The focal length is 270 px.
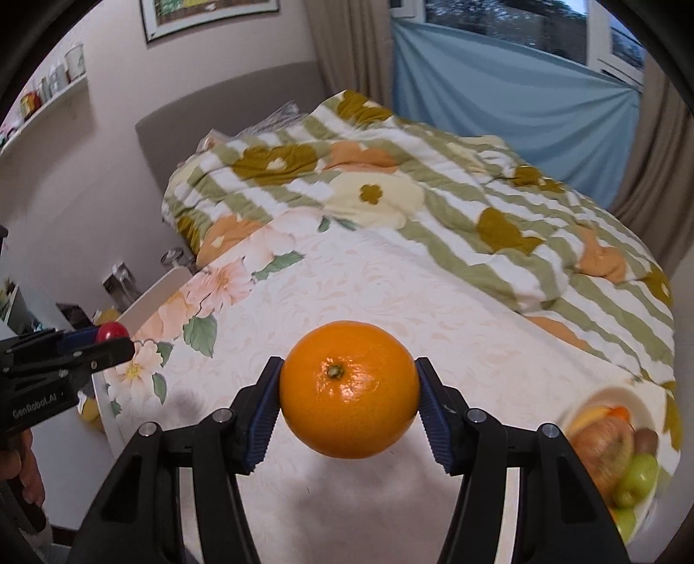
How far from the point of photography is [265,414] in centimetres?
8.2

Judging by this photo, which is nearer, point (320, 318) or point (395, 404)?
point (395, 404)

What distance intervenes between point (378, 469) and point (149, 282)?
57.60 inches

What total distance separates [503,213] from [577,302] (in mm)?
339

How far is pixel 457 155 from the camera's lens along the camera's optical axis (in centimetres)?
75.9

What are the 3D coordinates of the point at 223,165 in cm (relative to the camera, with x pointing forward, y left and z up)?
(81.7, 45.8, 48.1)

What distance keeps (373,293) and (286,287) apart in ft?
0.338

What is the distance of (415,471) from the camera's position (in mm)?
179

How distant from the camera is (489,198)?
2.364ft

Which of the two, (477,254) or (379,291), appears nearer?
(379,291)

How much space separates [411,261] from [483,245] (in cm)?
36.5

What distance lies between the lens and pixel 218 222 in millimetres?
762

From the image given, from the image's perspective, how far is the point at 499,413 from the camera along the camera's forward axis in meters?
0.198

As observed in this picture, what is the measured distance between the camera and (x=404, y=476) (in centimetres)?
17.8

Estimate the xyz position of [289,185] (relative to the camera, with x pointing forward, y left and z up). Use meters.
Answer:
(0.852, 0.204, 0.388)

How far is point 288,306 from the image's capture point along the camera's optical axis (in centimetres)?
29.4

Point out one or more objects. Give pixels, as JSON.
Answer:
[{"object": "white plate", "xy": [607, 397]}, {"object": "green apple", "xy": [638, 480]}, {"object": "red fruit", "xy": [112, 332]}]

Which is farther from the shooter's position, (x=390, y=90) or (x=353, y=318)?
(x=390, y=90)
